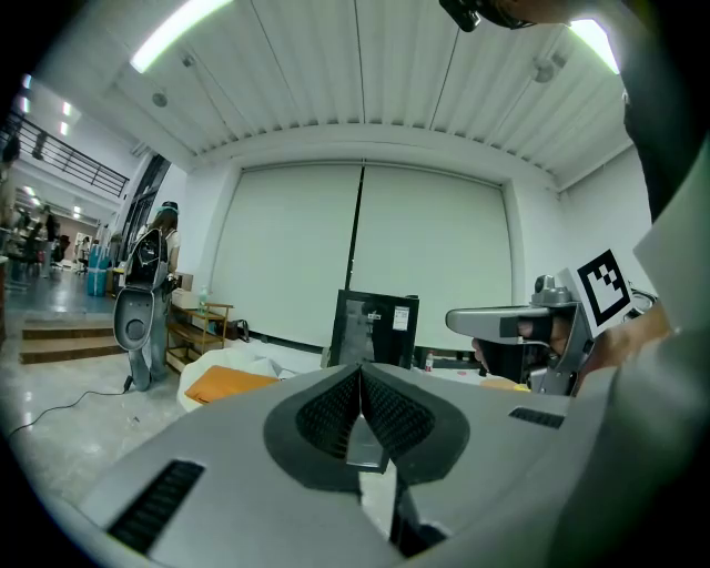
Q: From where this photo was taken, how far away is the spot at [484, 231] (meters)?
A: About 1.513 m
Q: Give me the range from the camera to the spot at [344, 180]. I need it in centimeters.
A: About 169.5 cm
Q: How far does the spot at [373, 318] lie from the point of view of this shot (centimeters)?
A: About 74.5 cm
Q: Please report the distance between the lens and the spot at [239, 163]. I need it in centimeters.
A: About 170.0 cm
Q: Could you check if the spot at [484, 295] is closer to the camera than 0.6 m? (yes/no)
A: No
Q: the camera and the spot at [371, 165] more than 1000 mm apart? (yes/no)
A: Yes
